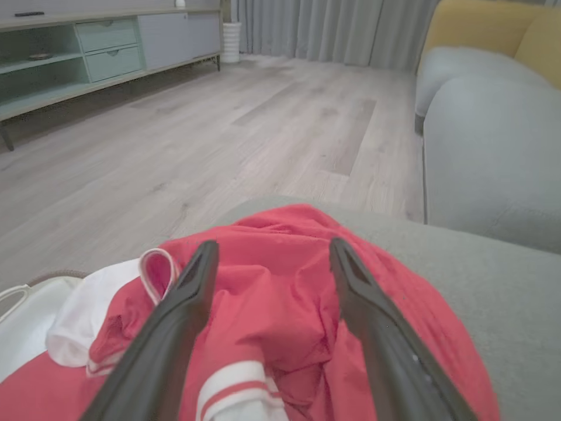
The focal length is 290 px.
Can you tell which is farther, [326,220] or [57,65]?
[57,65]

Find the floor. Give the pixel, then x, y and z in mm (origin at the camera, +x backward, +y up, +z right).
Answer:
[190,147], at (-1385, 307, -435)

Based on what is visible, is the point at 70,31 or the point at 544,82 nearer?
the point at 544,82

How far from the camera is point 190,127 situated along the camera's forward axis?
1.583 m

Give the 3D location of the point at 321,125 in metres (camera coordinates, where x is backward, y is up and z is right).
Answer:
(-1.689, 0.493, 0.238)

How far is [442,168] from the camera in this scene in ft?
2.653

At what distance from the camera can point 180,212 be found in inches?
38.19

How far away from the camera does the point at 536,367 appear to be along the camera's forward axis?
0.655 ft

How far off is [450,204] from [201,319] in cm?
69.0

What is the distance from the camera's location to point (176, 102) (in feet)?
6.470

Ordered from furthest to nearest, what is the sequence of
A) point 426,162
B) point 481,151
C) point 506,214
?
1. point 426,162
2. point 481,151
3. point 506,214

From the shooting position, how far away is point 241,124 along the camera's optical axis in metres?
1.642

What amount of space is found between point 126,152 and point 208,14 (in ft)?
5.835

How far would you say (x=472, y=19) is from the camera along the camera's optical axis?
7.028ft

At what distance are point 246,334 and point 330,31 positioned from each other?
3818 mm

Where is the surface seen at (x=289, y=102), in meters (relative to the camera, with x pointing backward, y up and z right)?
(-2.035, 0.755, 0.062)

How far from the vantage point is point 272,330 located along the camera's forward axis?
0.494ft

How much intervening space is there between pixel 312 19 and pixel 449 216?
3.426m
